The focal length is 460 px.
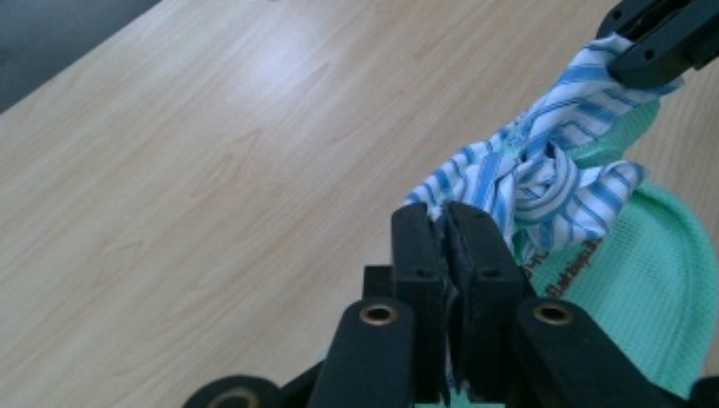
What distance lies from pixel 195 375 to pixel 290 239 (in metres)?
0.08

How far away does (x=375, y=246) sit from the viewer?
9.59 inches

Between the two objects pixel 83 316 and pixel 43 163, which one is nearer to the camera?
pixel 83 316

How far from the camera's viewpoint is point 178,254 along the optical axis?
0.854ft

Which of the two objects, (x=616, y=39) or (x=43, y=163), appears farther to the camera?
(x=43, y=163)

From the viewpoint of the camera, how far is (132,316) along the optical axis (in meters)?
0.24

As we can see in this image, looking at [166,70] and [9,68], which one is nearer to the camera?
[166,70]

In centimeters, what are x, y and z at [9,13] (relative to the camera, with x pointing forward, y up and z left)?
(152.7, 59.8, 109.7)

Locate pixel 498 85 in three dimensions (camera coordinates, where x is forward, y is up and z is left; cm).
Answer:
(29.3, 7.7, -9.0)

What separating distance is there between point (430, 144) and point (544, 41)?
0.12 m

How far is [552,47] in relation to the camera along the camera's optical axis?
0.30 m

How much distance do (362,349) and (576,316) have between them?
33 mm

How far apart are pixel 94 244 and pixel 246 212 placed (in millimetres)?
90

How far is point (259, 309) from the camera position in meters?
0.23

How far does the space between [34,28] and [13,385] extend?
5.225 feet

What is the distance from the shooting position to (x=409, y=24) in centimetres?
34.1

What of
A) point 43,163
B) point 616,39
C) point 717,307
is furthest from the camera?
point 43,163

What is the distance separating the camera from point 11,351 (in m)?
0.24

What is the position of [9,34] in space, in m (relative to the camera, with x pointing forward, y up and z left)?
(1.459, 0.508, 1.050)

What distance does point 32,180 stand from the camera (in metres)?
0.31

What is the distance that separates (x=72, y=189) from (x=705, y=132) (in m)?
0.38

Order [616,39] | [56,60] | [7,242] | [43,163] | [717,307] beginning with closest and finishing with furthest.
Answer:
1. [616,39]
2. [717,307]
3. [7,242]
4. [43,163]
5. [56,60]

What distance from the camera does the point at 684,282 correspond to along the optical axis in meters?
0.20
